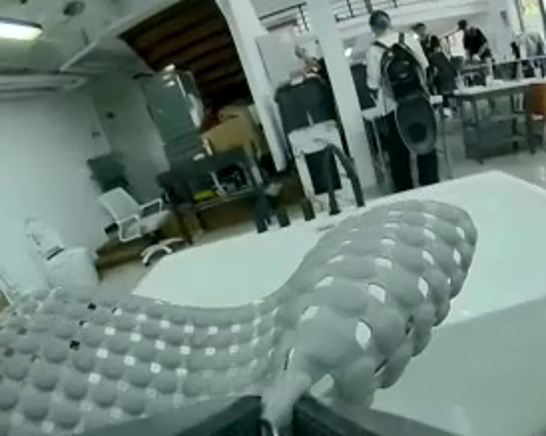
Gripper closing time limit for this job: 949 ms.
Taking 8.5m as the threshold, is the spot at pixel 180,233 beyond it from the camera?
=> no
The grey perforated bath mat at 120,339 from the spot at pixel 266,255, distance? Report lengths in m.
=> My estimate is 0.78m.
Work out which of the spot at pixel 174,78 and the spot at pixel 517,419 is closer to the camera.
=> the spot at pixel 517,419
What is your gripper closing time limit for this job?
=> 949 ms
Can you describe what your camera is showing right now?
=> A grey, bumpy mat with holes is held up by the gripper over a white tub, with a workshop-like room, furniture and several people behind it.
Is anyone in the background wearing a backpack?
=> Yes, a person standing in the background has a dark backpack on.
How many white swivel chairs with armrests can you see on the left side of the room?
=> One swivel chair.
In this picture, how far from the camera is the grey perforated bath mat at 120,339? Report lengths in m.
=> Its depth is about 0.28m.
